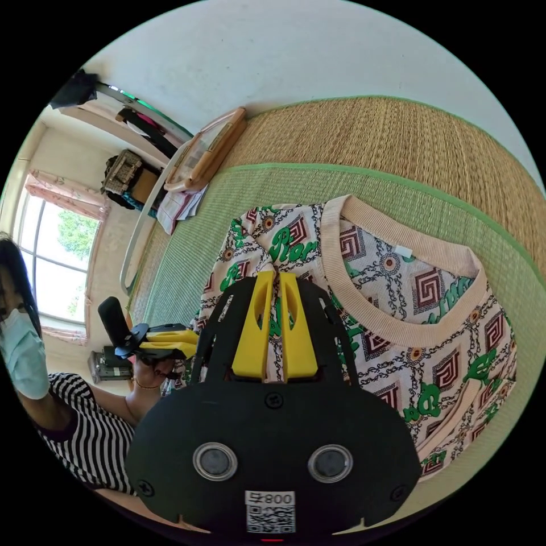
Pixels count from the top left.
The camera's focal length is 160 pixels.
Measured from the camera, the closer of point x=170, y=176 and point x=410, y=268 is point x=410, y=268.
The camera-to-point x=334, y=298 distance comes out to 0.169 meters.
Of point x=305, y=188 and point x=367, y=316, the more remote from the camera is point x=305, y=188.
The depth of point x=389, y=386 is 0.118 meters.
